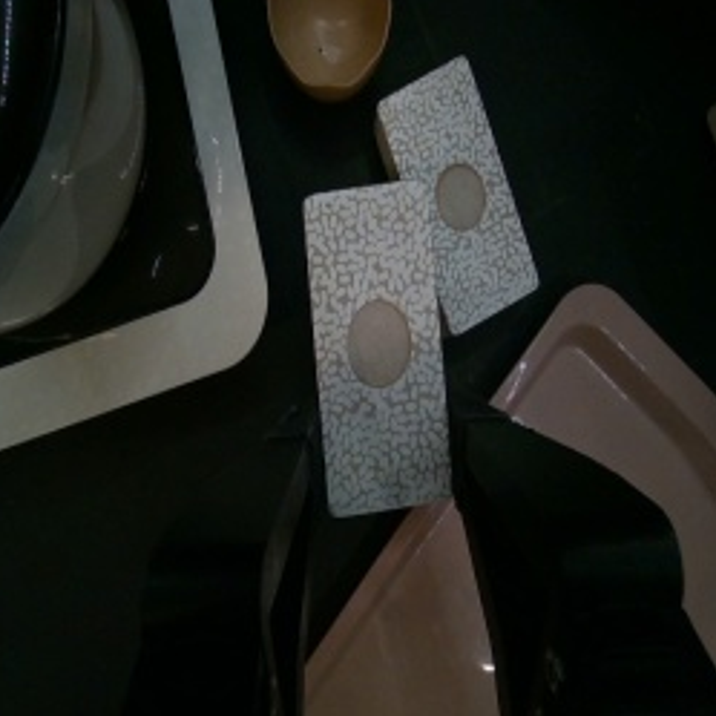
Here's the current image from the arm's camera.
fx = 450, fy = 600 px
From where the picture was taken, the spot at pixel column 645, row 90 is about 18.6 centimetres away.
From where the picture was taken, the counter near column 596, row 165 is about 18.5 centimetres away.
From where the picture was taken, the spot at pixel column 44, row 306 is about 13.5 centimetres away.
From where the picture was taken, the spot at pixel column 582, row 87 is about 18.5 centimetres away.
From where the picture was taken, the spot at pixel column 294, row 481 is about 9.4 centimetres away.
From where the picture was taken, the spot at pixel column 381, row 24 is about 16.0 centimetres away.
